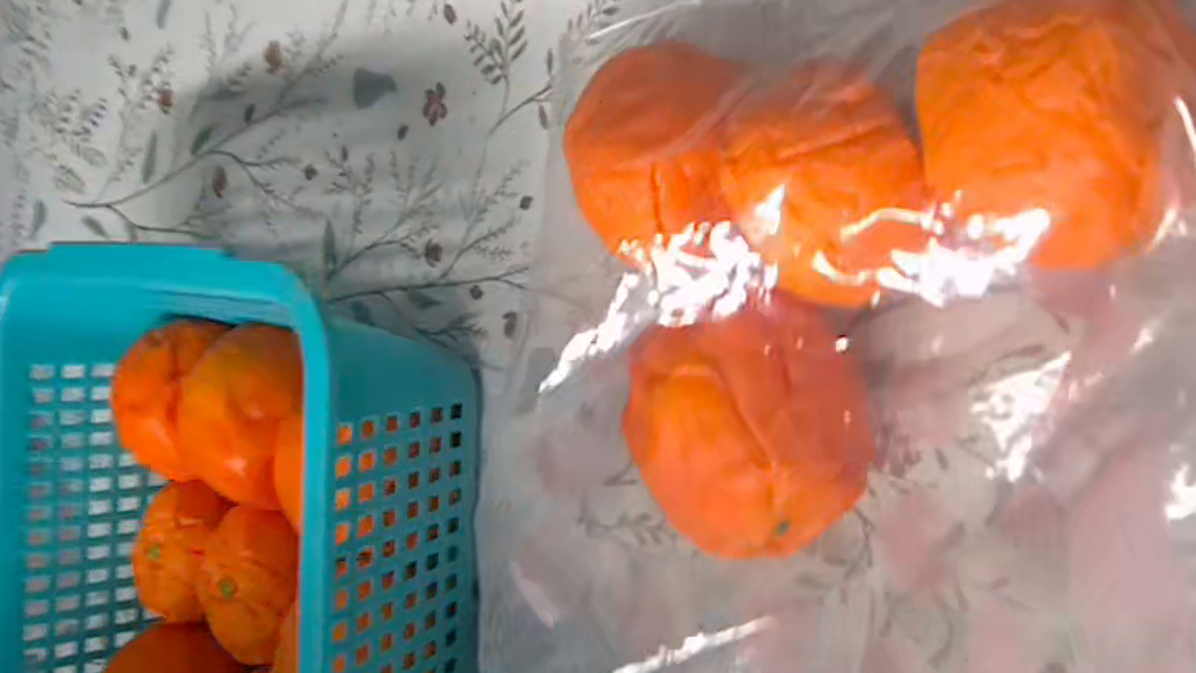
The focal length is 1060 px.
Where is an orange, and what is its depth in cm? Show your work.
Pixel: (744, 398)
Edge pixels: (636, 461), (870, 406)
Span in the image = sqrt((870 - 636)^2 + (461 - 406)^2) = 240 px
True span: about 7.0 cm
Depth = focal length * true span / span in the image = 1060 * 7.0 / 240 = 30.9 cm
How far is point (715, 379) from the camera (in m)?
0.298
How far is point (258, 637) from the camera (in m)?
0.450
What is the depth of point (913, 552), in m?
0.323
